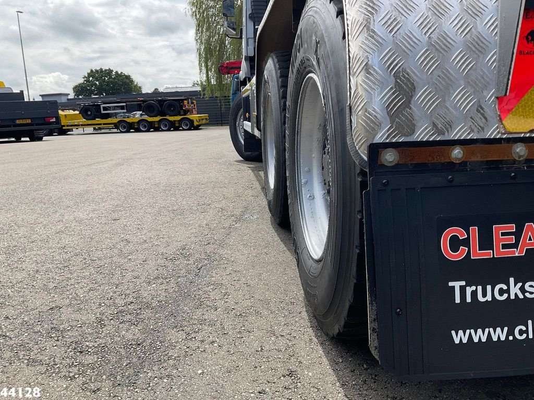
Can u tell how long the wheel rim at [313, 165] is
Answer in centimetres.
Answer: 59cm
